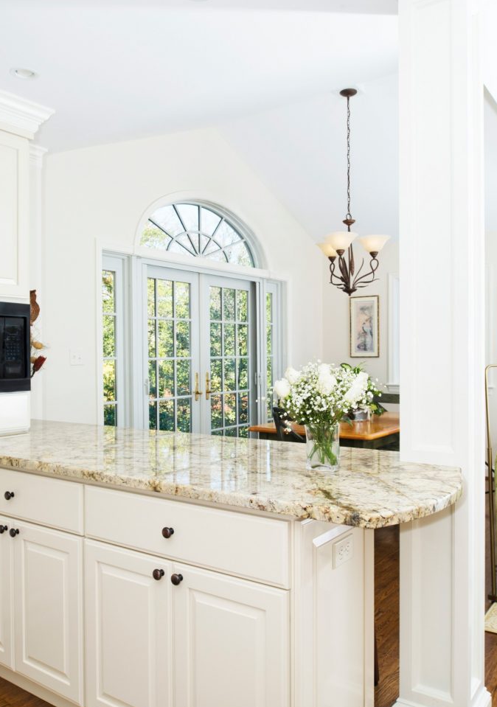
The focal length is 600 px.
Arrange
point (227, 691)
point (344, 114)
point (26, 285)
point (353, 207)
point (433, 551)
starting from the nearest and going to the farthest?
point (227, 691)
point (433, 551)
point (26, 285)
point (344, 114)
point (353, 207)

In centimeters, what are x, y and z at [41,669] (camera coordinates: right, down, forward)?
(-73, 111, 209)

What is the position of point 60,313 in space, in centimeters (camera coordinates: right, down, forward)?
(-122, -26, 390)

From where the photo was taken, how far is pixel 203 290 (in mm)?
5290

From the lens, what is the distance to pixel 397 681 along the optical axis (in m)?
2.34

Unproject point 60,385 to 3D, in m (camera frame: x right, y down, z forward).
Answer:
(-1.22, 0.21, 3.90)

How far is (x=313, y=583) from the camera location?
5.17 feet

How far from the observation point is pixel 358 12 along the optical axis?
2179 millimetres

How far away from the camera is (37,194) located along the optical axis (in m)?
3.71

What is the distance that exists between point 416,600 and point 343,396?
0.76 metres

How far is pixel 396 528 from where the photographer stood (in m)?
4.34

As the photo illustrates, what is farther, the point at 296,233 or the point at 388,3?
the point at 296,233

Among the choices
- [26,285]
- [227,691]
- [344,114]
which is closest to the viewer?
[227,691]

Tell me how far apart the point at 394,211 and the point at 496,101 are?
9.40 ft

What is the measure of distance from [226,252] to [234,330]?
0.73 m

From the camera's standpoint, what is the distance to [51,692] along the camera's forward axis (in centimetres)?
214

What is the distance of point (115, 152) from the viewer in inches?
171

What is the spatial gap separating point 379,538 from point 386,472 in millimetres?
2458

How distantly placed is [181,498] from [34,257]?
97.4 inches

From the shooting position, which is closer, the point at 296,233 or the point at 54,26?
the point at 54,26

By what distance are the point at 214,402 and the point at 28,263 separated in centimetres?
284

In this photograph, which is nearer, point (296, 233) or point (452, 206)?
point (452, 206)

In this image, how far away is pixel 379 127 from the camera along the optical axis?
478 centimetres
